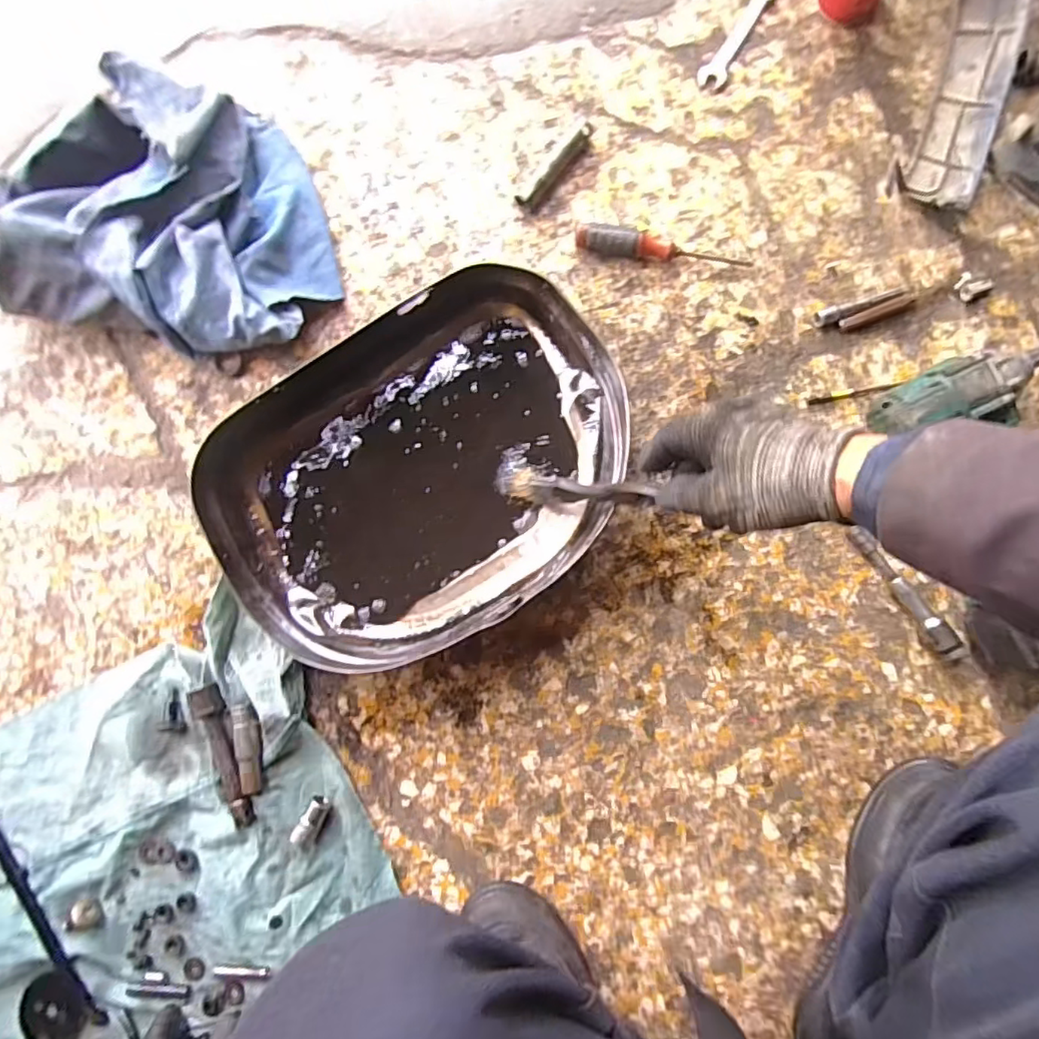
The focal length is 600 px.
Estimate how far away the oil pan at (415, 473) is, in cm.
52.6
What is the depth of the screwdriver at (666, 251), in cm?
54.7
